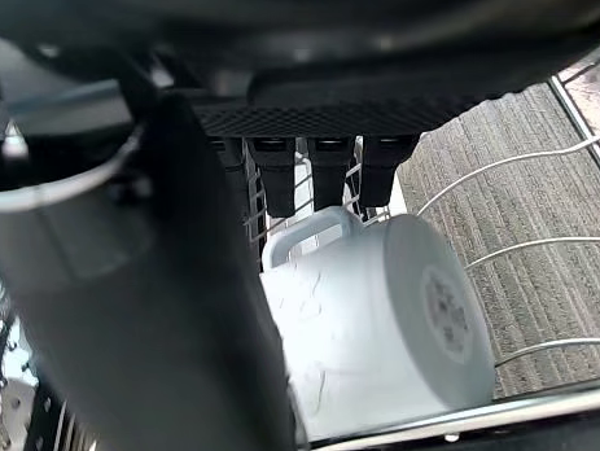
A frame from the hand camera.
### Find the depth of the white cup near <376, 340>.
9.2 cm

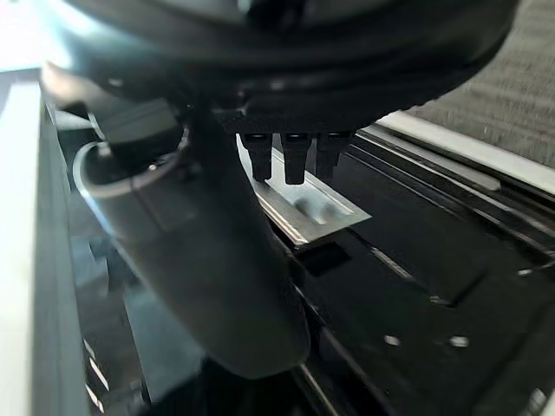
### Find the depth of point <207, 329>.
6.4 cm

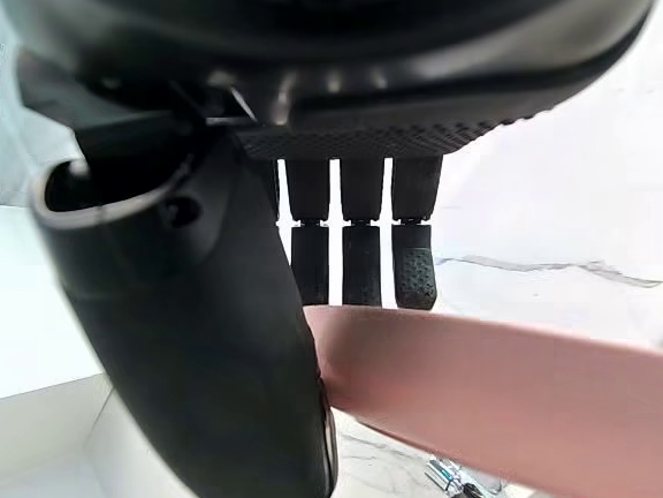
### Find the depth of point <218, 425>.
6.3 cm

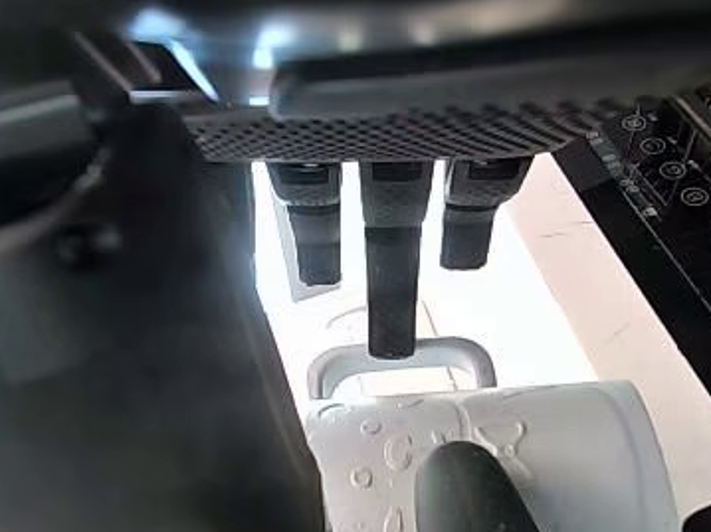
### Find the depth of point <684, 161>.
40.6 cm

